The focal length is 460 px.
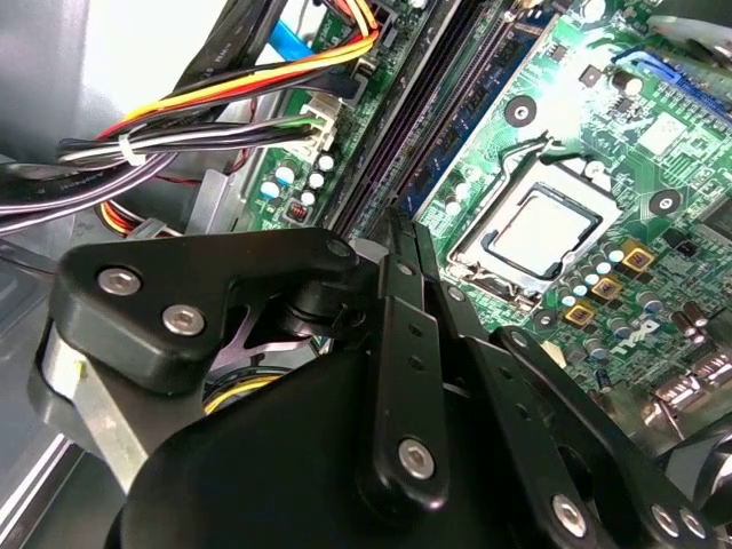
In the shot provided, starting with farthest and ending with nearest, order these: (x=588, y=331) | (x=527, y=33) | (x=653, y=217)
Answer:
(x=588, y=331)
(x=653, y=217)
(x=527, y=33)

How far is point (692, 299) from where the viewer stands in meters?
0.21

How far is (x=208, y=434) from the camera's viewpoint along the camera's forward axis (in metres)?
0.06

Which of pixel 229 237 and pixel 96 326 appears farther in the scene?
pixel 229 237

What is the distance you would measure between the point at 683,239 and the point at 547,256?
0.06 m

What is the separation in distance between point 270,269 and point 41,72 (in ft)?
0.57

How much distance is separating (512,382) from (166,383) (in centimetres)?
6.7

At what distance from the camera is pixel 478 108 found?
171 mm

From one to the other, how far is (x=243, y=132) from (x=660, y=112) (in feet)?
0.50

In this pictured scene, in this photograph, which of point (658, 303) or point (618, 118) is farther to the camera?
point (658, 303)

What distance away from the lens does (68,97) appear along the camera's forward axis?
0.20m

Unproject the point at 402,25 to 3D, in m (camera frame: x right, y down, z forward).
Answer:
(0.013, -0.087, 0.160)

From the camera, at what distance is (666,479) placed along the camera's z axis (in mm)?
92

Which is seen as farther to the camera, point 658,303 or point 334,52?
point 658,303

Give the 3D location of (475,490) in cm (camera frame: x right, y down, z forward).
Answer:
(1.8, 3.6, 7.3)

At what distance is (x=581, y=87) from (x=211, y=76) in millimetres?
130

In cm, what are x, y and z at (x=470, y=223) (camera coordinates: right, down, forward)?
(4.6, -2.1, 19.9)

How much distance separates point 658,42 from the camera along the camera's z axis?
155 millimetres

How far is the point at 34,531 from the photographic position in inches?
7.22

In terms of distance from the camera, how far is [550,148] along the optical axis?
0.18 metres

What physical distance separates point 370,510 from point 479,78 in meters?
0.15

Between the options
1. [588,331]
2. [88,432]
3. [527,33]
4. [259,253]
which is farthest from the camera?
[588,331]

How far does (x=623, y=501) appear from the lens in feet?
0.28
